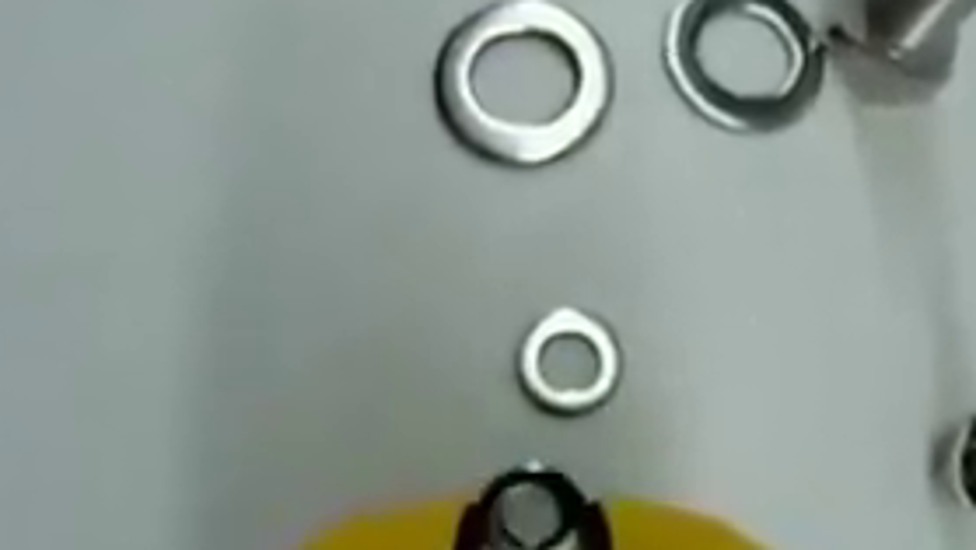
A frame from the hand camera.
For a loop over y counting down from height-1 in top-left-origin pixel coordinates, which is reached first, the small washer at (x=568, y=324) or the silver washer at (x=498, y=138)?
The small washer.
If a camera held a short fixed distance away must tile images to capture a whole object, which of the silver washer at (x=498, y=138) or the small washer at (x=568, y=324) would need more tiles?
The silver washer.
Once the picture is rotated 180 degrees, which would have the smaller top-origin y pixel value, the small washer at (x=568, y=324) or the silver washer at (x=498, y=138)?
The small washer.
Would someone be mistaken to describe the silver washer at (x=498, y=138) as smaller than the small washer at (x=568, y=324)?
Yes.
